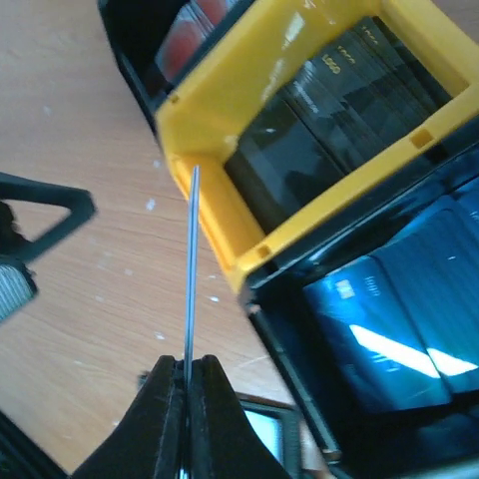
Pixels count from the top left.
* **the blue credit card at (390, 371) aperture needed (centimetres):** 5.2
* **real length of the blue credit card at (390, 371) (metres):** 0.088
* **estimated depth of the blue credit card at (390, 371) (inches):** 9.0
